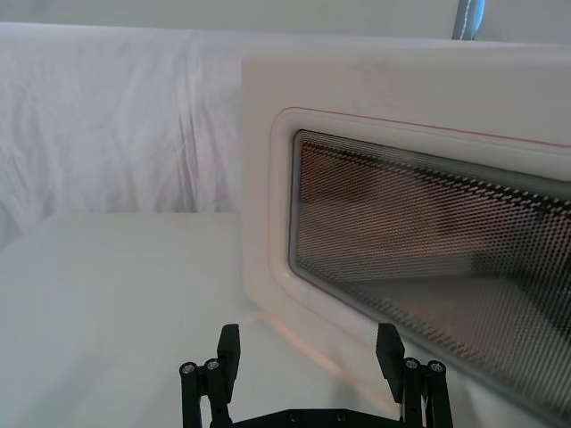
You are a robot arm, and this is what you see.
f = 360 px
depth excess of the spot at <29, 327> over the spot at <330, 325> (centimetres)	5.6
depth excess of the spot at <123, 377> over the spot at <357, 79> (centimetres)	7.6
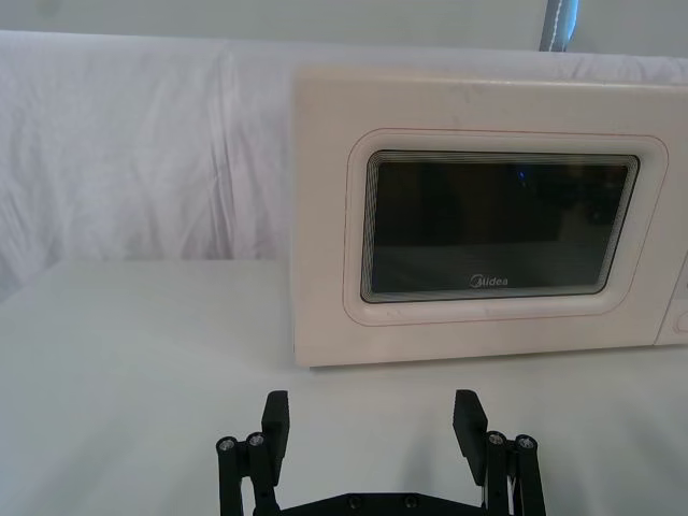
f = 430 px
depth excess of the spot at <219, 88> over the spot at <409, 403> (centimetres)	25.3
